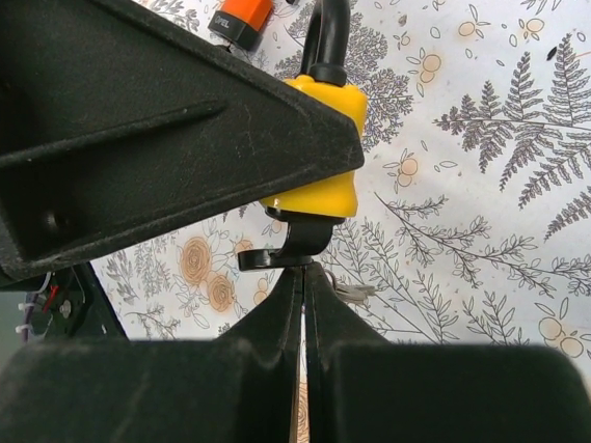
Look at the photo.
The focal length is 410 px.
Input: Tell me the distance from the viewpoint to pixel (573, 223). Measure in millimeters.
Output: 173 mm
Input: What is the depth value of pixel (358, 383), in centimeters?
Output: 3.2 cm
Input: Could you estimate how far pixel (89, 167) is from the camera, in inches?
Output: 3.7 in
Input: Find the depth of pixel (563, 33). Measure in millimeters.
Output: 184 mm
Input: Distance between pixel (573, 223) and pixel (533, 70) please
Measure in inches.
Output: 3.0 in
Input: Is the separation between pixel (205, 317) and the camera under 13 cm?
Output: no
